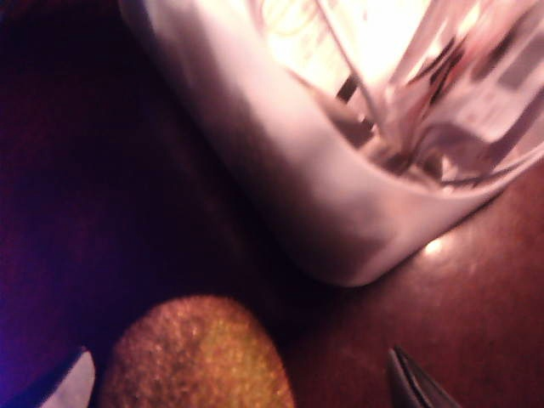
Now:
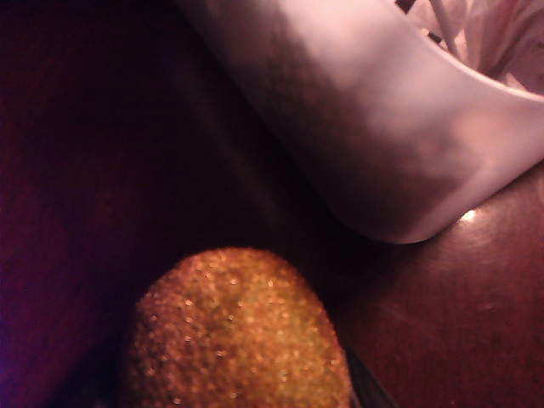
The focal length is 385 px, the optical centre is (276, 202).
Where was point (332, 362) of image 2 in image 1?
[278, 392]
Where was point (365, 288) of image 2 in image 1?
[317, 326]
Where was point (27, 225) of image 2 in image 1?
[14, 267]
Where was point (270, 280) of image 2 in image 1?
[227, 325]
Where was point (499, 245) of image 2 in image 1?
[432, 287]
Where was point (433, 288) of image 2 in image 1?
[375, 326]
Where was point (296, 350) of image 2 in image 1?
[247, 384]
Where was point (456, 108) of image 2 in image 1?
[373, 191]
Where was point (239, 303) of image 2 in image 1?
[200, 347]
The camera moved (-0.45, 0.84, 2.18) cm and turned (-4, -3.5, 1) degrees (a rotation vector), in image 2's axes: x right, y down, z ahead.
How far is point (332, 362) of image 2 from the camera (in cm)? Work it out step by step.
Match in image 1: (278, 392)
Lens distortion: small
With the camera's turn undone = (278, 392) rotated by (4, 3.5, -1) degrees = (304, 360)
Shift in x = 304 − 332 = -28 px
Pixels from centre = 304 − 276 = 28 px
Depth = (focal length × move right − pixels from centre × move ahead) ÷ shift = (385 × (-0.45) − 28 × 2.18) ÷ (-28) = (-173.25 − 61.04) ÷ (-28) = -234.29 ÷ (-28) = 8.4 cm
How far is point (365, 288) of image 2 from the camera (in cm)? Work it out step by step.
Match in image 1: (317, 326)
Lens distortion: small
With the camera's turn undone = (317, 326) rotated by (4, 3.5, -1) degrees = (342, 297)
Shift in x = 342 − 365 = -23 px
Pixels from centre = 342 − 276 = 66 px
Depth = (focal length × move right − pixels from centre × move ahead) ÷ shift = (385 × (-0.45) − 66 × 2.18) ÷ (-23) = (-173.25 − 143.88) ÷ (-23) = -317.13 ÷ (-23) = 13.8 cm
